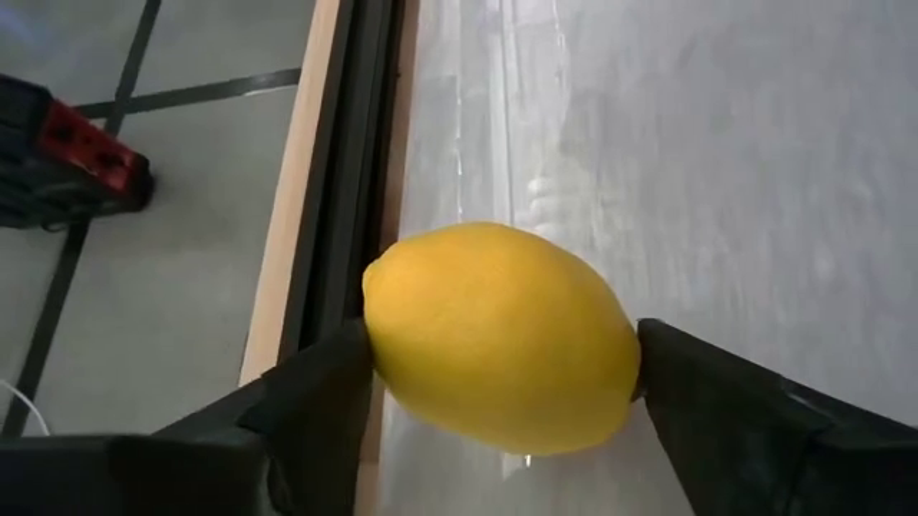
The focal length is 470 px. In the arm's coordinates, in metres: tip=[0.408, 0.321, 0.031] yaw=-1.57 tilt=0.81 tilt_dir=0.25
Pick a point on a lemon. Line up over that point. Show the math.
Lemon: at (499, 337)
Going straight down, the gripper lands at: (506, 343)
Offset right in the picture ≈ 0.002 m
Offset up in the picture ≈ -0.003 m
Picture right, in the arm's axes = (cos(yaw), sin(yaw)) = (cos(-1.57), sin(-1.57)) = (0.001, -1.000)
Picture up, in the arm's axes = (-sin(yaw), cos(yaw)) = (1.000, 0.001)
Move = offset right * picture right + offset up * picture up = 0.002 * (0.001, -1.000) + (-0.003) * (1.000, 0.001) = (-0.003, -0.002) m
Target = tip + move = (0.408, 0.321) + (-0.003, -0.002) = (0.405, 0.319) m
Length of the move = sqrt((-0.003)^2 + (-0.002)^2) = 0.004 m
Lined up before moving (within 0.02 m)? 0.004 < 0.02, so yes
